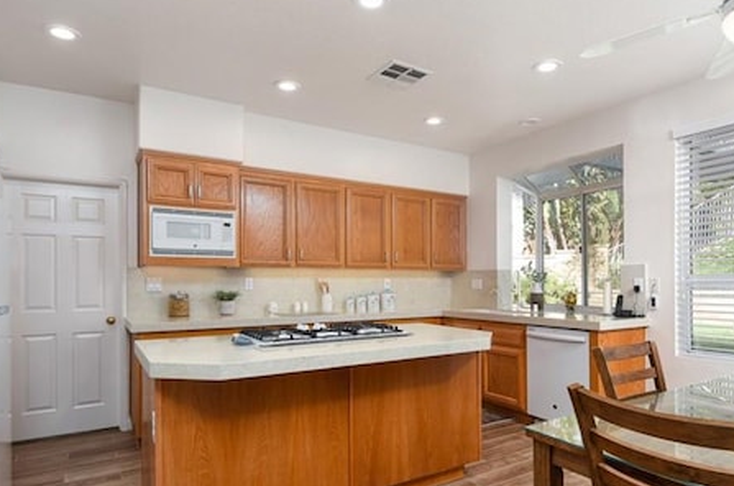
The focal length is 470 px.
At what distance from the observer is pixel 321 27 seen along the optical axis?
107 inches

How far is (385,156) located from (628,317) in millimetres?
2700

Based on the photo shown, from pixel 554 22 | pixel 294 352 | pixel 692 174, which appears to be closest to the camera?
pixel 294 352

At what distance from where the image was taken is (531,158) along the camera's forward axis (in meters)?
4.54

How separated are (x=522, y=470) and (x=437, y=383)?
2.92 feet

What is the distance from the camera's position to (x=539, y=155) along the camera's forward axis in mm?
4458

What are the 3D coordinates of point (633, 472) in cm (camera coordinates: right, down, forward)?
(70, 61, 117)

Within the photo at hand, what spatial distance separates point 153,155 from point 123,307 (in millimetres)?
1261

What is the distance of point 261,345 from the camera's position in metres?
2.17

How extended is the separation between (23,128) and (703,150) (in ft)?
15.9

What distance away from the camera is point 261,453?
210cm

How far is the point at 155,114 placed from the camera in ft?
11.8

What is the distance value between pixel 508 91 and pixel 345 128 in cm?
160

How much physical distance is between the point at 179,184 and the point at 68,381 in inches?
69.8

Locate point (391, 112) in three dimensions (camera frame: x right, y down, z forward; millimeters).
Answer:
(217, -1091, 4094)

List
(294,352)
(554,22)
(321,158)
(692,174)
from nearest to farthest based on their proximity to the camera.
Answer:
(294,352)
(554,22)
(692,174)
(321,158)

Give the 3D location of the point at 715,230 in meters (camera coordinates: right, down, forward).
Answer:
(2.37, -0.08, 3.12)

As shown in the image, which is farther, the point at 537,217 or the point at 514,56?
the point at 537,217

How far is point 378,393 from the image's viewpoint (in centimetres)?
242

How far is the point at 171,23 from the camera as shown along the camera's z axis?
2.73m

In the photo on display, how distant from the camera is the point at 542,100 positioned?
12.3 ft

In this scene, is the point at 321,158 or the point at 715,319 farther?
the point at 321,158

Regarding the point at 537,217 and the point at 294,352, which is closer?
the point at 294,352
